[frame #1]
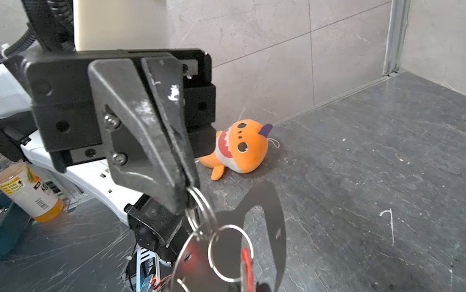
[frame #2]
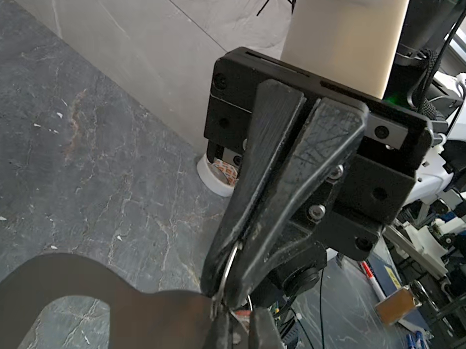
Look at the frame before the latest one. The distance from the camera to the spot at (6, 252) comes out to 0.60 meters.
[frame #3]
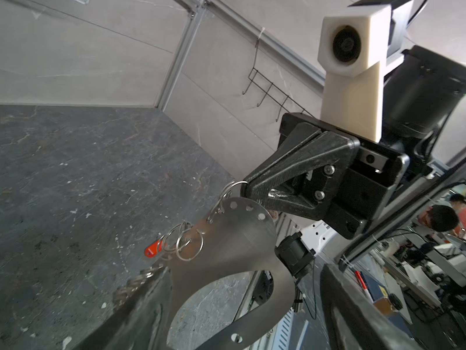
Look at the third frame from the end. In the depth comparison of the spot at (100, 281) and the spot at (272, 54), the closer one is the spot at (100, 281).
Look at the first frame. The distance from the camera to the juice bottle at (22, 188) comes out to 0.61 meters.
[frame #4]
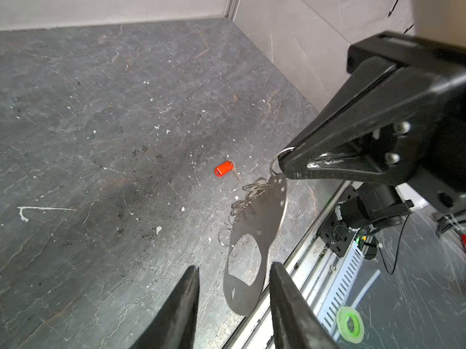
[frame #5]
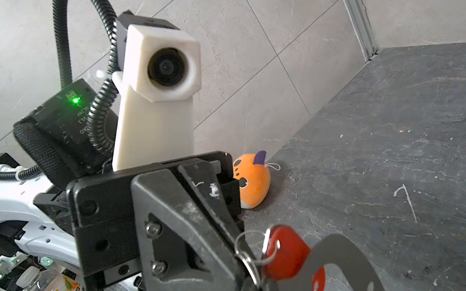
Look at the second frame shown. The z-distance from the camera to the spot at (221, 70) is 0.15 meters.
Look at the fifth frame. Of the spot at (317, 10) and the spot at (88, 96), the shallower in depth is the spot at (88, 96).
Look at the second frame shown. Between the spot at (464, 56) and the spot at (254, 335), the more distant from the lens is the spot at (464, 56).
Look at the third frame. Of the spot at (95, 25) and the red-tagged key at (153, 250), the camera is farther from the spot at (95, 25).
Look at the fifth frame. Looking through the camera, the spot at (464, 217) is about 0.29 meters away.
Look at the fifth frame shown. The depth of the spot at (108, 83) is 0.17 meters.
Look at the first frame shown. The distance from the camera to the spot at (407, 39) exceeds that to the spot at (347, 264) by 0.35 meters.
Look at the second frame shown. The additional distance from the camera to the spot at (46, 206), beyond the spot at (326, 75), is 0.25 meters.
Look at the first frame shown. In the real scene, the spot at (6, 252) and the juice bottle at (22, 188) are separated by 0.14 meters, point to point.
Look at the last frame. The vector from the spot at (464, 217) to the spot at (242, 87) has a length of 0.56 meters.
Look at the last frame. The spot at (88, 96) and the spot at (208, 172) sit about 0.12 meters from each other.
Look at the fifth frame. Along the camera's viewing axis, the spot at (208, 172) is 0.15 meters out.
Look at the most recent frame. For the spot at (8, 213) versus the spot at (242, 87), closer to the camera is the spot at (8, 213).
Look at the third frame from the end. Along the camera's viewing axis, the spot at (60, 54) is 0.54 meters out.
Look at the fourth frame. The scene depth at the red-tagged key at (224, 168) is 0.43 meters.
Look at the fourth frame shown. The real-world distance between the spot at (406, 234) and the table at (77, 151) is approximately 0.81 meters.
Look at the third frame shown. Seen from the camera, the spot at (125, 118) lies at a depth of 0.72 meters.
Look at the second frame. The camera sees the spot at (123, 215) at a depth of 0.46 meters.
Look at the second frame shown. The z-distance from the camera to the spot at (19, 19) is 0.59 meters.
